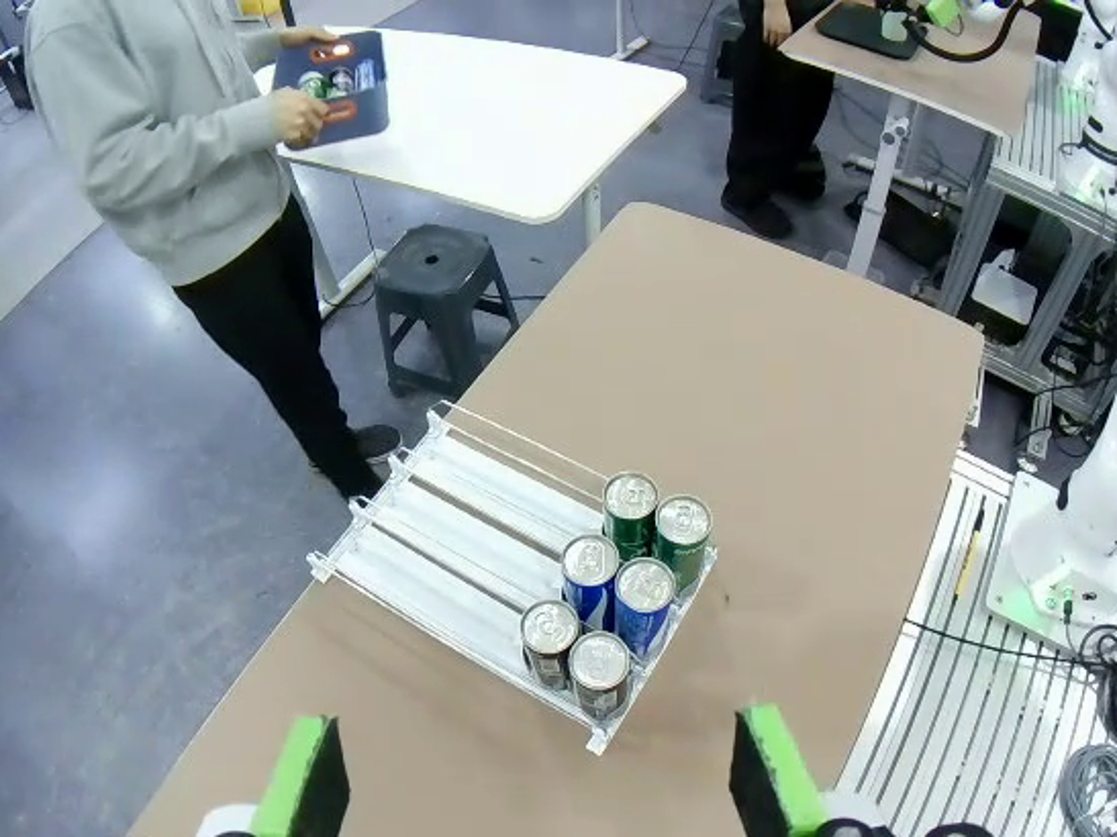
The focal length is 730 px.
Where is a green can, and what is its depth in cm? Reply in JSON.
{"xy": [685, 521], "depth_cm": 65.1}
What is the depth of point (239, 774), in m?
0.693
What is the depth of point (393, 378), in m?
2.074
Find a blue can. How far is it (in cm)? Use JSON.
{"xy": [644, 586], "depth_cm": 62.2}
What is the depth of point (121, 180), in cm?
85.6
